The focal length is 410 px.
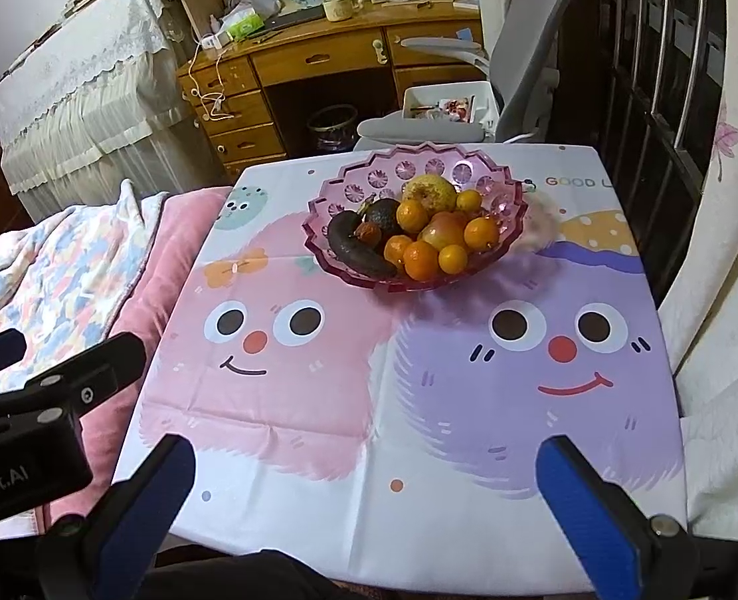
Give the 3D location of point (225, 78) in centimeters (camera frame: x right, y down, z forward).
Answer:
(-53.9, -84.7, 131.2)

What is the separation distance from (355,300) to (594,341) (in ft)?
0.961

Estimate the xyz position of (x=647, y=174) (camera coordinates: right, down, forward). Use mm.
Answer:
(533, -246, 620)

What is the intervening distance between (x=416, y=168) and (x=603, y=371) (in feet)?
1.252

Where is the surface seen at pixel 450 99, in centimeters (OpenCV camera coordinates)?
(23.3, -58.0, 105.9)

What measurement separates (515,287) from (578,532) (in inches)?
16.21

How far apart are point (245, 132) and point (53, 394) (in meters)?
1.662

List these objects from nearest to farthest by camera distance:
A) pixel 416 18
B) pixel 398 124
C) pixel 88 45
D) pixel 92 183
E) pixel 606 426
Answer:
pixel 606 426, pixel 398 124, pixel 416 18, pixel 88 45, pixel 92 183

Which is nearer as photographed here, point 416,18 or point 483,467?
point 483,467

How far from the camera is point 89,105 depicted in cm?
135.3

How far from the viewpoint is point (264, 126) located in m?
1.494

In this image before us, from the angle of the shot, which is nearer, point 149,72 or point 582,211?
point 582,211

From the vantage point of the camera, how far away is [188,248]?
2.922 feet

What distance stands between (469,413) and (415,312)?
0.140 metres

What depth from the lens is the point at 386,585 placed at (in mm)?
306

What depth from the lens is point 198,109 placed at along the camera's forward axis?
4.706 ft

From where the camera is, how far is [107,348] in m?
0.120

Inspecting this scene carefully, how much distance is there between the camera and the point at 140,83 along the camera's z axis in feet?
4.190

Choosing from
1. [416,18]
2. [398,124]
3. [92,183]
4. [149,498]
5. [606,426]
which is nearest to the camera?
[149,498]

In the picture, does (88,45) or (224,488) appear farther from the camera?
(88,45)

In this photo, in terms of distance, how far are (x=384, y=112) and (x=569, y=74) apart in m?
1.029

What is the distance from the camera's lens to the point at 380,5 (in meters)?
1.230

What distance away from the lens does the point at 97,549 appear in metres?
0.060
